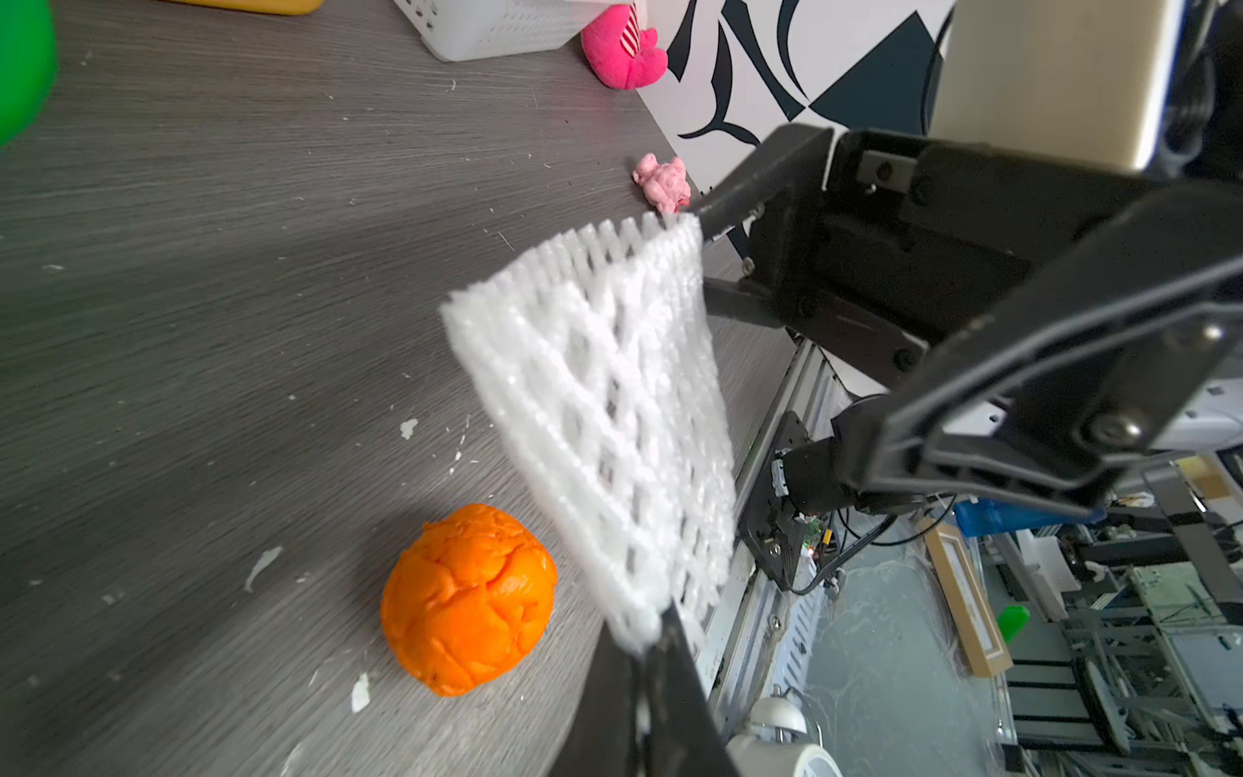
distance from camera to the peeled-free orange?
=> around 0.157 m
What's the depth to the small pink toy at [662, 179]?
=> around 0.478 m
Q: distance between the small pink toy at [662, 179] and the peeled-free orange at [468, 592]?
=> around 0.432 m
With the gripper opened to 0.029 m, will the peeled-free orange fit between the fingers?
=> no
